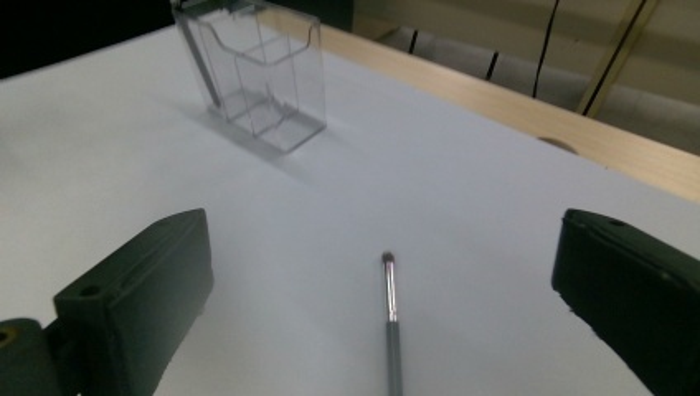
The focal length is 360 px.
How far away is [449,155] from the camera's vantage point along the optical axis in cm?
31.7

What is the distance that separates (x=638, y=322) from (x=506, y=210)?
212mm

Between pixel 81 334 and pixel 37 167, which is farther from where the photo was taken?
pixel 37 167

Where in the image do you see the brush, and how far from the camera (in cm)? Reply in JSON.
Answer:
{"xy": [390, 322], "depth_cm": 21.1}

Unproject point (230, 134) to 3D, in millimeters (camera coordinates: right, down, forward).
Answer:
(-115, -61, 347)

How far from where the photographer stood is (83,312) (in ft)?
0.18

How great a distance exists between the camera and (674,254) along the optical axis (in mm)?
67

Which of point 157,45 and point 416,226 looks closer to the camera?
point 416,226

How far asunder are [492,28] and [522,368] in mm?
1413

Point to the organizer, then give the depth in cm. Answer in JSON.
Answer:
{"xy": [251, 70], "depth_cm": 27.6}

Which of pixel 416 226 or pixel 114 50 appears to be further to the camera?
pixel 114 50

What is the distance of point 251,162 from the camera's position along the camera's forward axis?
31.7 centimetres

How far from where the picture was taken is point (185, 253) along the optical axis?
0.08 metres

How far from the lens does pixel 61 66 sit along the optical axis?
45.6cm

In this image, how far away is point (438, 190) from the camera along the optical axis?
288 millimetres

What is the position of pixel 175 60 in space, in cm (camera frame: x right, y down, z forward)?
(-22.5, -17.8, 46.2)

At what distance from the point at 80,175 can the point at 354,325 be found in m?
0.28

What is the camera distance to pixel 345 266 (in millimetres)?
241
